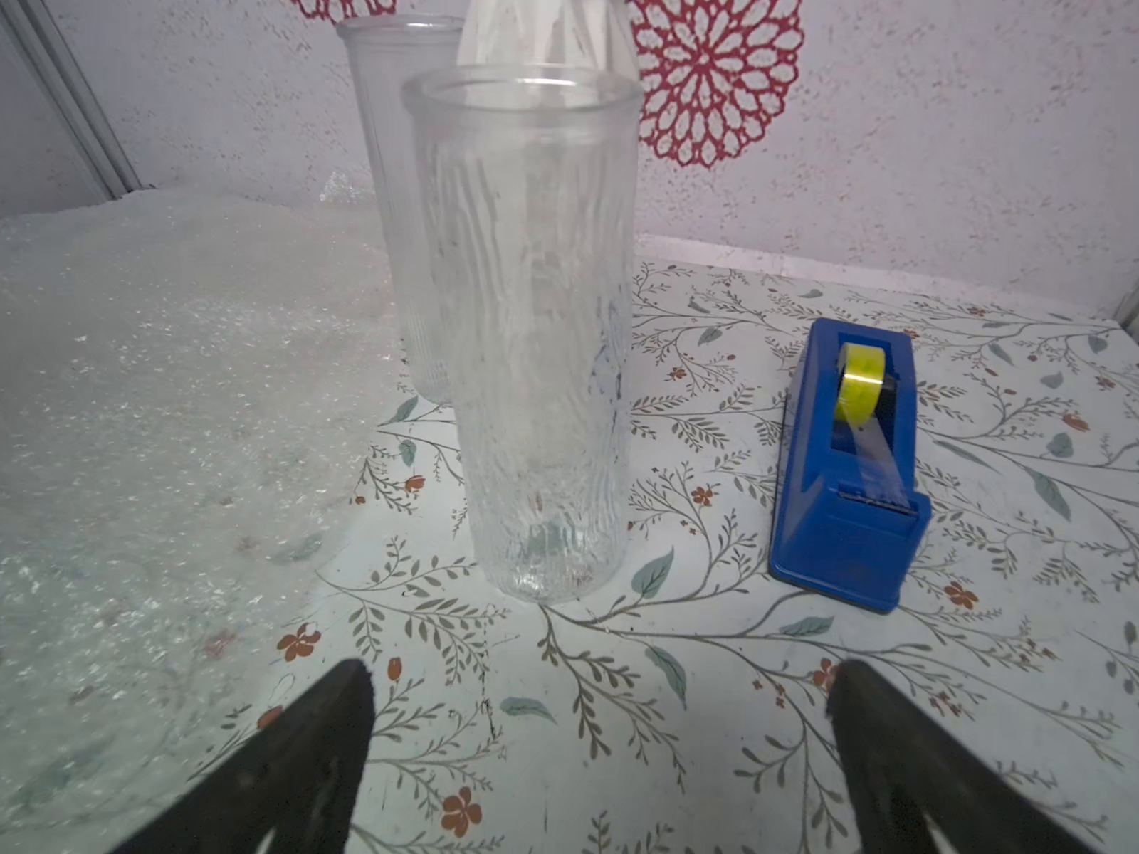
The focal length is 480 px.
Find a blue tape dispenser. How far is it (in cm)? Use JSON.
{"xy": [853, 514], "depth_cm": 21.0}
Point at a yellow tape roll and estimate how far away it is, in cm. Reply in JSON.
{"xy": [858, 357], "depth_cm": 25.6}
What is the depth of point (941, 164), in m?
0.445
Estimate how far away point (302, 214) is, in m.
0.571
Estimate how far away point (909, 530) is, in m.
0.205
